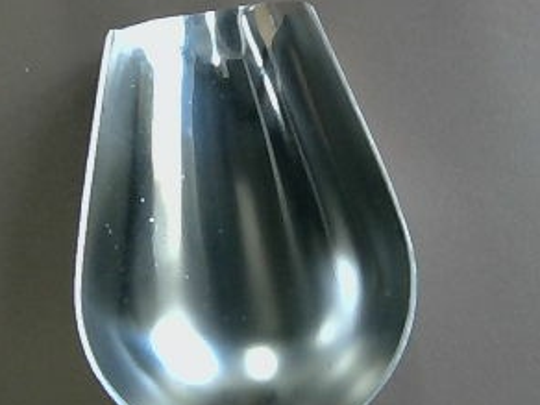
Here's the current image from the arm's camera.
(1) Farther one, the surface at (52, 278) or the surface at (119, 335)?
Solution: surface at (52, 278)
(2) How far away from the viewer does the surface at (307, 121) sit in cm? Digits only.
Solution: 27
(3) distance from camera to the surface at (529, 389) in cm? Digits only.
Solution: 28
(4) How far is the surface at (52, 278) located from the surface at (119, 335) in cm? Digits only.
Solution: 5
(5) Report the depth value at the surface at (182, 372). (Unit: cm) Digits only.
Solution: 25
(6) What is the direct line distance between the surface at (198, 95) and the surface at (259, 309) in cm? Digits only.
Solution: 7
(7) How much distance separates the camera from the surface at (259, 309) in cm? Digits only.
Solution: 26
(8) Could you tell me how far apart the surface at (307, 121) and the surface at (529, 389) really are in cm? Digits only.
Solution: 11
